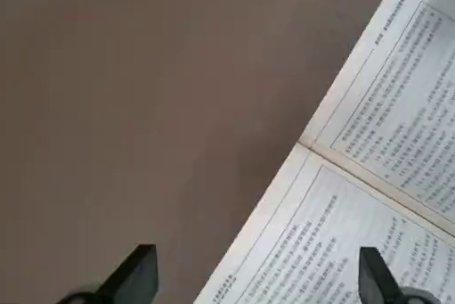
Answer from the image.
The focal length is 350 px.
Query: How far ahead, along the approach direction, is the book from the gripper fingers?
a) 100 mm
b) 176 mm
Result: a) 100 mm
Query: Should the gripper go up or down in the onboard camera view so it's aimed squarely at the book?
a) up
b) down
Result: a) up
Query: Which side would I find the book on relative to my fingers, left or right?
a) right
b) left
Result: a) right
